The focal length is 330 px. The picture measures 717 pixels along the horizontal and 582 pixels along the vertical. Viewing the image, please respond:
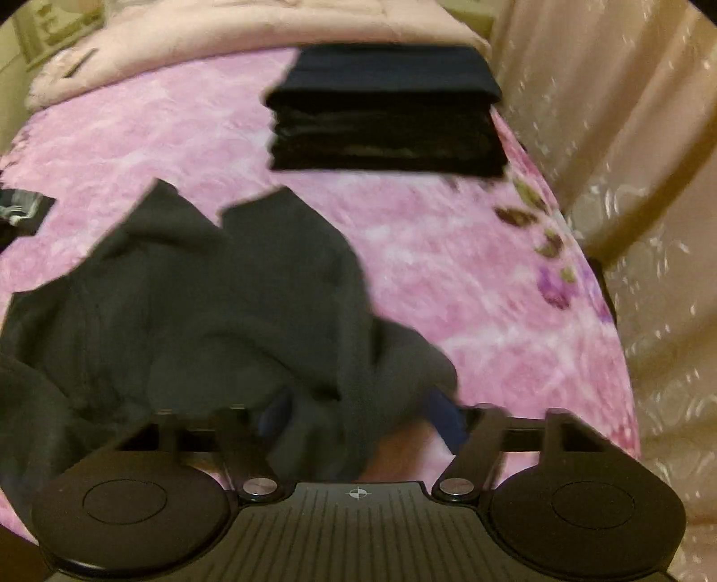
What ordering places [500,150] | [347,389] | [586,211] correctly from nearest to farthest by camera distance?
[347,389], [500,150], [586,211]

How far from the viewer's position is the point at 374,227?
16.05 inches

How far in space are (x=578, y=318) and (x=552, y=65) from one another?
1119 millimetres

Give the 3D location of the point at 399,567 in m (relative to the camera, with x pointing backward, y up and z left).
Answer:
(-0.040, -0.038, -0.007)

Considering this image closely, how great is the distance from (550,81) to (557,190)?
436 millimetres

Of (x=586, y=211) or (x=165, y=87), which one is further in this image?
(x=586, y=211)

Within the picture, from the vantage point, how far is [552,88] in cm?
86.4

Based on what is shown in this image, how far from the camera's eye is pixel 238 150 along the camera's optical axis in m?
0.467

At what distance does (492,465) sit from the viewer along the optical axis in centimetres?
6.6

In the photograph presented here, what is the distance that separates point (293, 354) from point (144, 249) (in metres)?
0.248

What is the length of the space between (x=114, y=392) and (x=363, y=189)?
0.390 m

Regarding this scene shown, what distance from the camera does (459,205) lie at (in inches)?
16.83

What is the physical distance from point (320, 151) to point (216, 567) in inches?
18.58

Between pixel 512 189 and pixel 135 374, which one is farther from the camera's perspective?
pixel 512 189

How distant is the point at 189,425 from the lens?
0.083m

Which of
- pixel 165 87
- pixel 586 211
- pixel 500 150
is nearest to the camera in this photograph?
pixel 500 150

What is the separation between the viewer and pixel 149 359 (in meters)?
0.312

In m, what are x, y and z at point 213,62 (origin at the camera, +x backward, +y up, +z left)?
(-0.629, 0.650, 0.357)

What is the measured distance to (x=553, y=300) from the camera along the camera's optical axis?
375 mm

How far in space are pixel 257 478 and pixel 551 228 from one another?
49.1 centimetres

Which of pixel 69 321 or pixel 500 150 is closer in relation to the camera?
pixel 69 321

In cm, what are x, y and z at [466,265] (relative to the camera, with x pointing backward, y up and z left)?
(-39.3, 6.1, -13.9)

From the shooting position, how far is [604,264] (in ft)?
2.927
